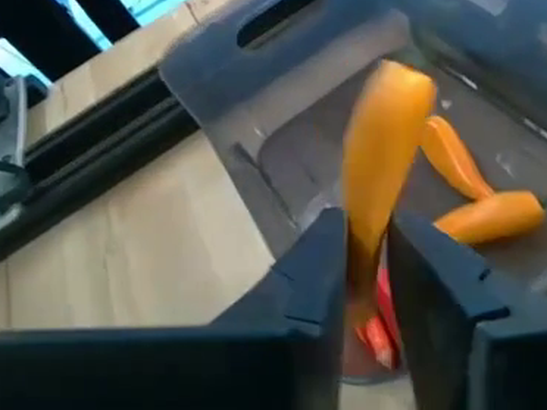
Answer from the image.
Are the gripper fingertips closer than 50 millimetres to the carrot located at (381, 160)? Yes
